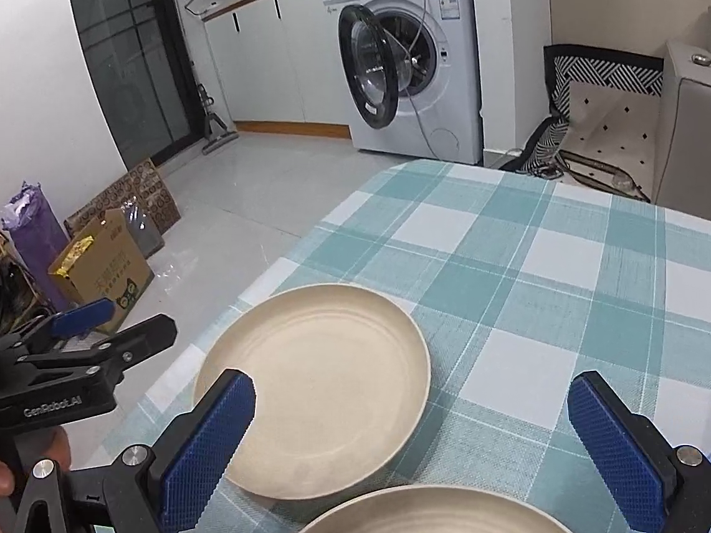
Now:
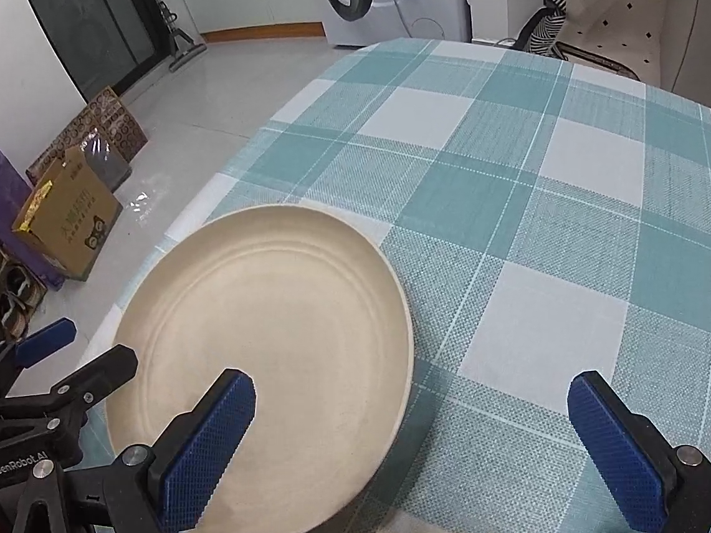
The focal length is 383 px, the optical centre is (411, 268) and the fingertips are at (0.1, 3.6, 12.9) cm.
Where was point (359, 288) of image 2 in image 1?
[393, 342]
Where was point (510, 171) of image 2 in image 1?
[500, 269]
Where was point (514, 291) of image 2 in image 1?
[498, 346]
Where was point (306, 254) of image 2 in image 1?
[356, 320]
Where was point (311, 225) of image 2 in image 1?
[360, 299]
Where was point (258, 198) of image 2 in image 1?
[317, 279]
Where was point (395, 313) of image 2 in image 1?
[420, 356]
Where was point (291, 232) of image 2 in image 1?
[345, 304]
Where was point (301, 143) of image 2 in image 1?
[348, 241]
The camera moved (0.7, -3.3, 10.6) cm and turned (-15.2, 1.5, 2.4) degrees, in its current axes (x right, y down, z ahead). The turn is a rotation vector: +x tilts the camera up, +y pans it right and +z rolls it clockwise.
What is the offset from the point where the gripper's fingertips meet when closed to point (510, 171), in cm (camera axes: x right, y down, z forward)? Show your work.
Same point in image 1: (500, 269)
Lens distortion: too large to triangulate
Estimated depth ≈ 25.6 cm
Right of the camera ≈ 6.9 cm
Down from the camera ≈ -6.8 cm
From the fingertips = (right, down, depth) - fingertips = (6.9, -6.8, 25.6) - (0.1, 3.6, 12.9) = (6.8, -10.4, 12.7) cm
If I closed now, would that point be between the fingertips? no
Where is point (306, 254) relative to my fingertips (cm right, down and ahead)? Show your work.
Same point in image 1: (356, 320)
Lens distortion: small
Without the rotation = (356, 320) rotated by (15.2, -1.5, -2.4) degrees = (346, 220)
Parallax in x = 346 - 306 = 40 px
Pixels from centre = 346 - 411 = -65 px
Depth = (focal length * move right - pixels from centre * move ahead) / parallax = (383 * 0.7 - (-65) * 10.6) / 40 = (268.1 - (-689)) / 40 = 957.1 / 40 = 23.9 cm
Right of the camera ≈ -6.7 cm
Down from the camera ≈ -0.9 cm
From the fingertips = (right, down, depth) - fingertips = (-6.7, -0.9, 23.9) - (0.1, 3.6, 12.9) = (-6.8, -4.5, 11.0) cm
If I closed now, would that point be between the fingertips? no
